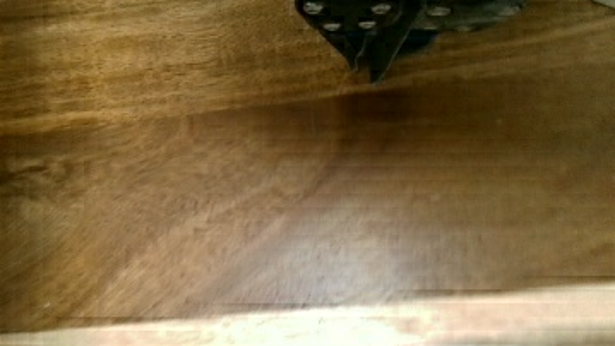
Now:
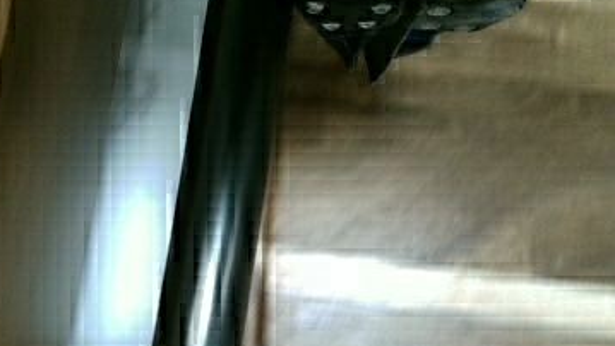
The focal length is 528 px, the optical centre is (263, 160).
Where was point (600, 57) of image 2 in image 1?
[209, 82]
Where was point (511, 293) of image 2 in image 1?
[157, 336]
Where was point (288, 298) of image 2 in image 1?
out of view
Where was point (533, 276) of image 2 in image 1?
[176, 314]
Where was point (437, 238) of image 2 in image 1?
[80, 297]
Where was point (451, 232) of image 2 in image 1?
[92, 288]
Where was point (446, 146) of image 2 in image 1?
[77, 204]
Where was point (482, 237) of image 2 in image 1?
[122, 286]
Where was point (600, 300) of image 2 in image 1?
[245, 325]
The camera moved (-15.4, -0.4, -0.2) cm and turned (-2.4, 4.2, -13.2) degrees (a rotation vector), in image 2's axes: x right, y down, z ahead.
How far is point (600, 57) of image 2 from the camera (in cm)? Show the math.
In image 1: (209, 82)
Lens distortion: small
Corrected for the turn = (209, 82) rotated by (2.4, -4.2, 13.2) degrees = (192, 44)
Shift in x = 192 - 600 = -408 px
Pixels from centre = 192 - 263 = -71 px
Depth = (focal length * move right - pixels from centre * move ahead) / shift = (528 * (-15.4) - (-71) * (-0.2)) / (-408) = (-8131.2 - 14.2) / (-408) = -8145.4 / (-408) = 20.0 cm
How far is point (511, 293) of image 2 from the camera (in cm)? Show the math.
In image 1: (157, 336)
Lens distortion: small
Corrected for the turn = (157, 336) rotated by (2.4, -4.2, 13.2) degrees = (82, 282)
Shift in x = 82 - 511 = -429 px
Pixels from centre = 82 - 263 = -181 px
Depth = (focal length * move right - pixels from centre * move ahead) / shift = (528 * (-15.4) - (-181) * (-0.2)) / (-429) = (-8131.2 - 36.2) / (-429) = -8167.4 / (-429) = 19.0 cm
